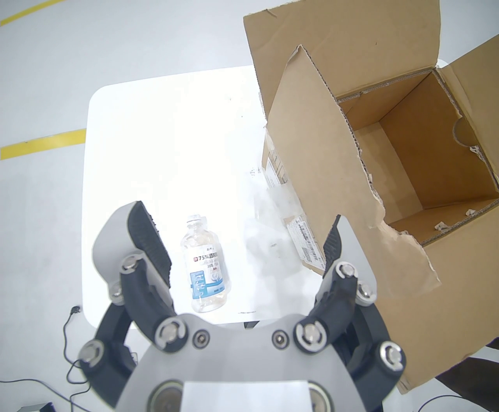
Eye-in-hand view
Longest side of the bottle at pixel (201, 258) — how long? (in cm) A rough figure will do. 18 cm.
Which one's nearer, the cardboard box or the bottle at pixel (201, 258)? The bottle.
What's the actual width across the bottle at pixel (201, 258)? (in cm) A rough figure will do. 6 cm.
